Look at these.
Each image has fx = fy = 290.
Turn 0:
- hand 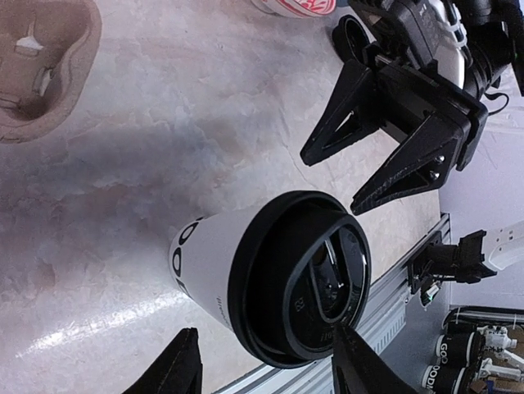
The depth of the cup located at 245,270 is 4.3 inches.
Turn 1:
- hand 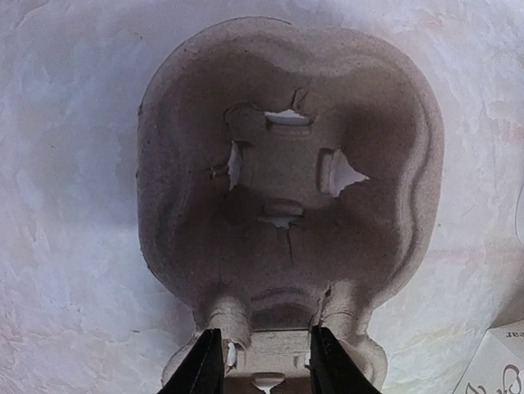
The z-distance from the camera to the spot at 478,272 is 6.0 inches.
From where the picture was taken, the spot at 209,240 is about 4.5 inches away.
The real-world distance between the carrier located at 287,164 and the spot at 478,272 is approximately 5.9 inches.
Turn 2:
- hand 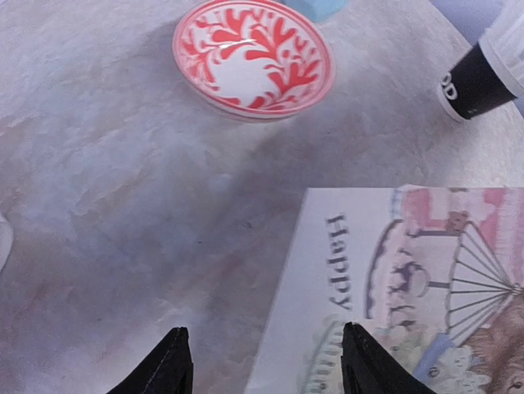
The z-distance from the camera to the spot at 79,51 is 8.1 inches.
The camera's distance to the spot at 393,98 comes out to 11.1 inches.
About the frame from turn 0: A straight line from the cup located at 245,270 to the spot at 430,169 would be 5.5 inches long.
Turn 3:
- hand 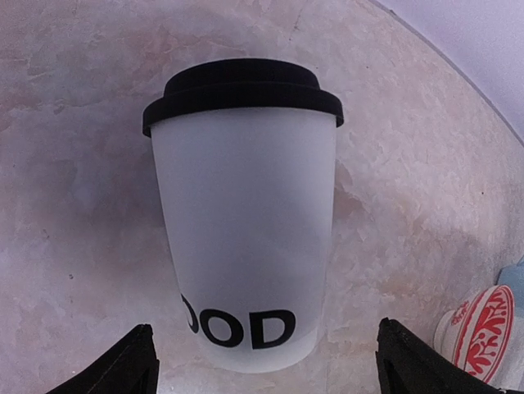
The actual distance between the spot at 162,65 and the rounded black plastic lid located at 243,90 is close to 4.2 inches.
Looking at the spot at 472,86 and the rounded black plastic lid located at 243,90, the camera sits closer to the rounded black plastic lid located at 243,90.
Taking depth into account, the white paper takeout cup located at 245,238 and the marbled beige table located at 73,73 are 5.9 inches apart.
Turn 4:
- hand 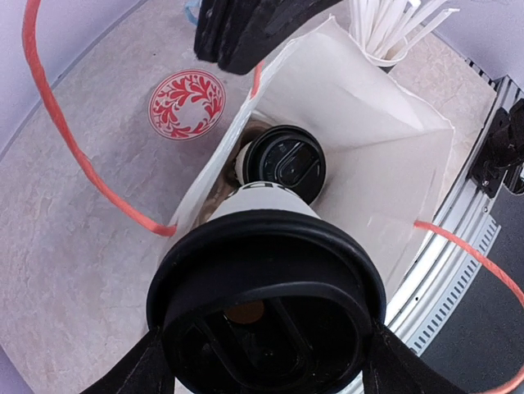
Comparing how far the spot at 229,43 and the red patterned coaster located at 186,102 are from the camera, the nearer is the spot at 229,43.
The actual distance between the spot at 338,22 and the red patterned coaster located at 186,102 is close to 12.9 inches.
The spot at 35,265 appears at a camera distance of 15.9 inches.
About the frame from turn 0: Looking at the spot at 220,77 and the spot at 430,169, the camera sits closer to the spot at 430,169.
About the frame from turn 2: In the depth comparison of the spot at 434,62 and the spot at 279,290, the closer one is the spot at 279,290.
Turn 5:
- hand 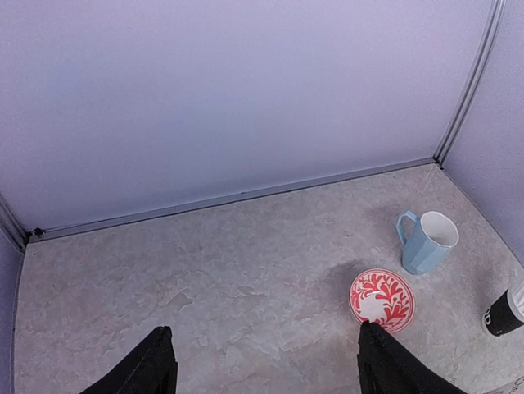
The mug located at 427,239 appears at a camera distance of 17.0 inches.
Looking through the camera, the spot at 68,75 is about 13.9 inches away.
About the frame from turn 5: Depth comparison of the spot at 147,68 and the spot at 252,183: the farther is the spot at 252,183.
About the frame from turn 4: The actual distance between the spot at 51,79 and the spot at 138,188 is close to 14.3 inches.
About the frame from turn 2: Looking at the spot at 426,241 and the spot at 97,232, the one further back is the spot at 97,232.
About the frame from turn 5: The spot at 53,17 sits 11.1 inches from the camera.
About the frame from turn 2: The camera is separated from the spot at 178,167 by 8.0 inches.
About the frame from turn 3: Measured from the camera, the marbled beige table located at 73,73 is 5.5 inches away.
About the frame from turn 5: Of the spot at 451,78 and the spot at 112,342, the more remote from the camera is the spot at 451,78.
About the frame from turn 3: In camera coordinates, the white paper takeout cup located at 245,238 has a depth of 3.6 inches.
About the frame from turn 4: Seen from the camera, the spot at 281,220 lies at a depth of 3.4 inches.
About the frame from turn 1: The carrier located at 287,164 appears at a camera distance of 5.2 inches.
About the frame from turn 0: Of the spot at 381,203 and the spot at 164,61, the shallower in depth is the spot at 381,203.
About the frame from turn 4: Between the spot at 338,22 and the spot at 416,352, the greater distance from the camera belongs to the spot at 338,22.
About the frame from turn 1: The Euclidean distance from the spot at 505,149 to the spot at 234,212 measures 6.7 inches.
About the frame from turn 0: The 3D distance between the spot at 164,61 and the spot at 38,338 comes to 8.8 inches.
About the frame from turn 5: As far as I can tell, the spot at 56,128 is 15.8 inches from the camera.
